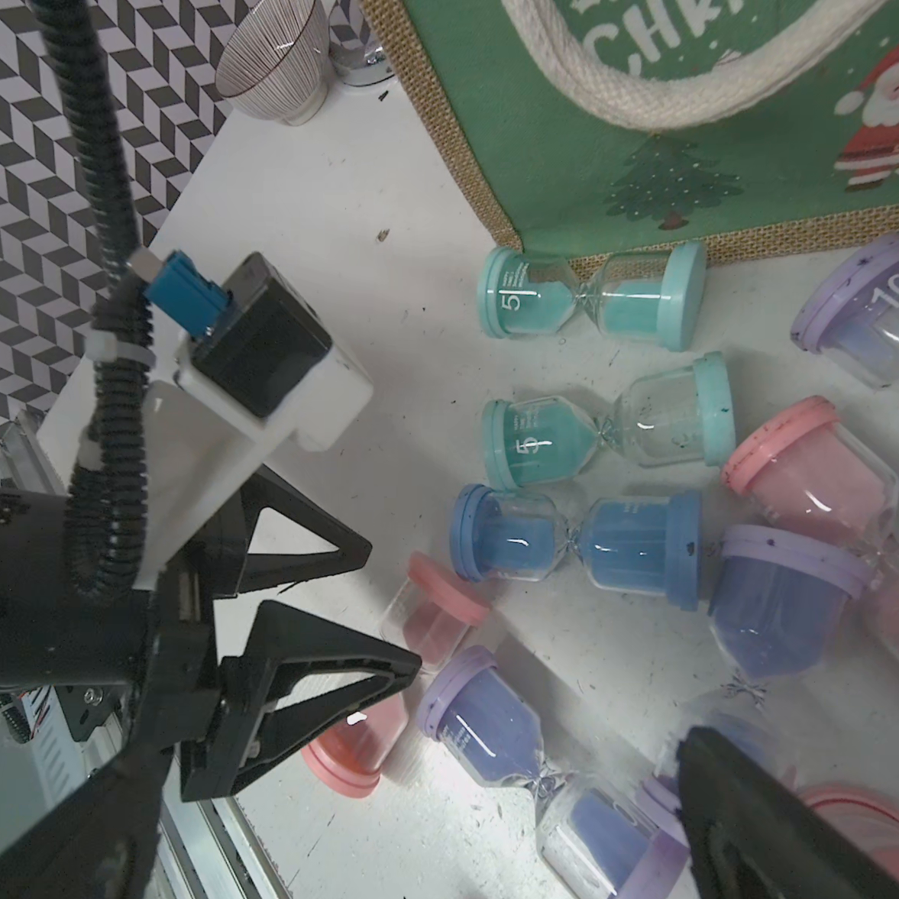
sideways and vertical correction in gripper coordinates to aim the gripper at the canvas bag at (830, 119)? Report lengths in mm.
The gripper should go 156 mm to the right and 114 mm up.
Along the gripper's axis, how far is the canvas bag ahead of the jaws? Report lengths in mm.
Around 158 mm to go.
